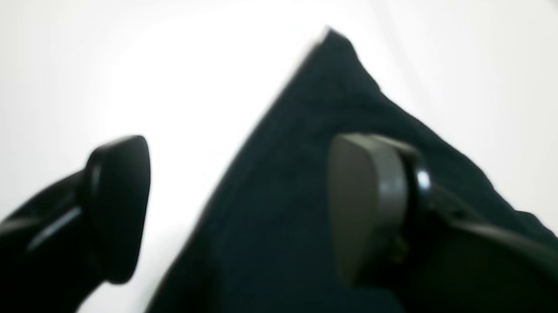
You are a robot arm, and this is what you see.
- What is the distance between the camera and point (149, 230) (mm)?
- 181 mm
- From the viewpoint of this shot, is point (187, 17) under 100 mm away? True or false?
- false
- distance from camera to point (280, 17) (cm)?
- 27.3 cm
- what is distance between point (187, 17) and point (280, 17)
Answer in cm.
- 7.2 cm
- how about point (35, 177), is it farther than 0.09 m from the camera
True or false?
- true
